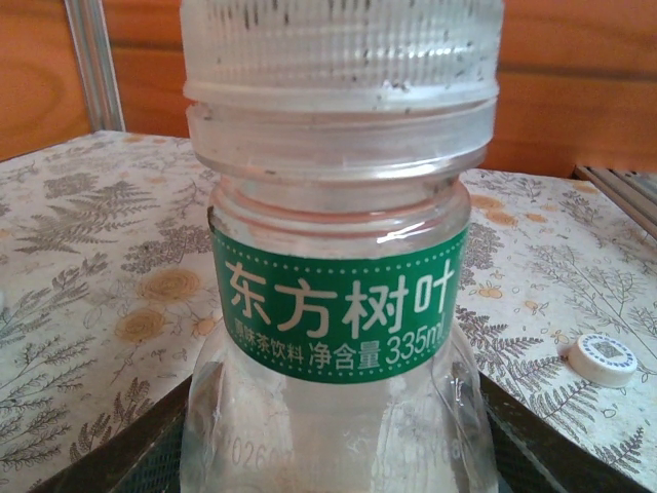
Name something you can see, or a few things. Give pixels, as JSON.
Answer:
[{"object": "small clear bottle", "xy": [339, 309]}]

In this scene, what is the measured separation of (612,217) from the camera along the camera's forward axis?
41.3 centimetres

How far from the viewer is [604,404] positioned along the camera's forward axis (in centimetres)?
19.8

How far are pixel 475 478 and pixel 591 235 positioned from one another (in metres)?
0.375

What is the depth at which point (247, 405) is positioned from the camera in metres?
0.076

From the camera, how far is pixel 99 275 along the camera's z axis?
0.902ft

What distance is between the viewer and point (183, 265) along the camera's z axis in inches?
11.50

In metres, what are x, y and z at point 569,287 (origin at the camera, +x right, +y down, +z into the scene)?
(0.176, 0.030, 0.291)

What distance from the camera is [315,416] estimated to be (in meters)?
0.074

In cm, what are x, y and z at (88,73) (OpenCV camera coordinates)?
(-37.2, -26.6, 61.3)

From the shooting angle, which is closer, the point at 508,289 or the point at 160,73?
the point at 508,289

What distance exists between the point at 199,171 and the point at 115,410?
0.337 metres

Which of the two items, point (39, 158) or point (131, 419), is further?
point (39, 158)

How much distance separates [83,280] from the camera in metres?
0.268

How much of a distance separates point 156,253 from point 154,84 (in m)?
0.428

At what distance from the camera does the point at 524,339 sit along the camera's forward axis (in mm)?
239

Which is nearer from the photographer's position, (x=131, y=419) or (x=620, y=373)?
(x=131, y=419)

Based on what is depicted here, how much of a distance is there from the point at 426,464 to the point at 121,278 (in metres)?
0.258
